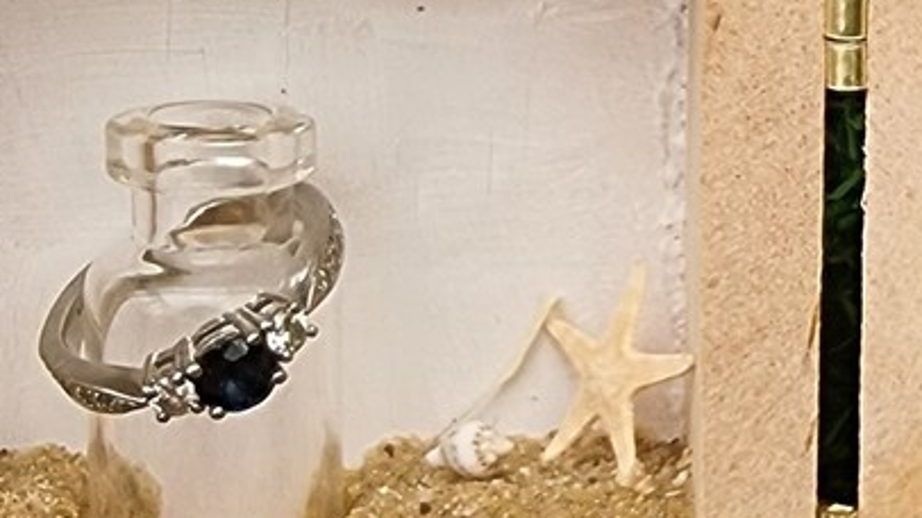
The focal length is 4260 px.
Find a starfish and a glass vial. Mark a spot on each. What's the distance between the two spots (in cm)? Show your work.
Starfish: pixel (609, 380), depth ≈ 29.1 cm
Glass vial: pixel (171, 296), depth ≈ 28.3 cm
Difference across the image ≈ 2.9 cm
Depth difference = 29.1 − 28.3 = 0.8 cm
Distance = √(difference across the image² + depth difference²) = √(2.9² + 0.8²) = 3.0 cm
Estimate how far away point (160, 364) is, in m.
0.28
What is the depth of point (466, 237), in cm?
29.7
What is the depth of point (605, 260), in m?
0.30
